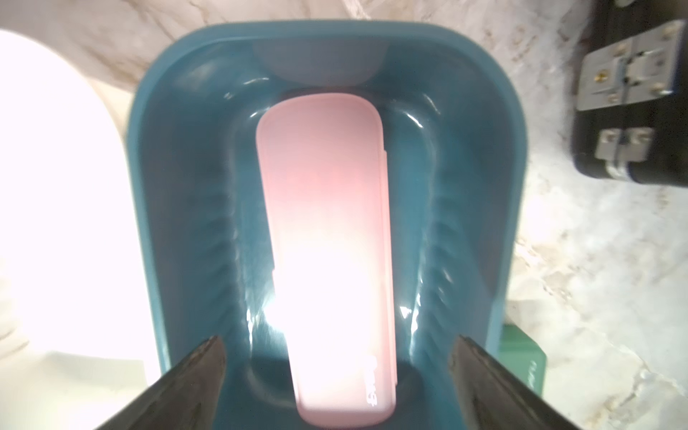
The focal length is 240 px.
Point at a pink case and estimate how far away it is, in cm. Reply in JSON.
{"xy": [319, 135], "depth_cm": 13.5}
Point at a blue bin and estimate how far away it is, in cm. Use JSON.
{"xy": [440, 93], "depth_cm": 11.7}
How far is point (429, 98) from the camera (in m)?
0.129
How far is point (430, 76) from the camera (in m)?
0.109
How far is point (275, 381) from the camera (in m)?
0.193
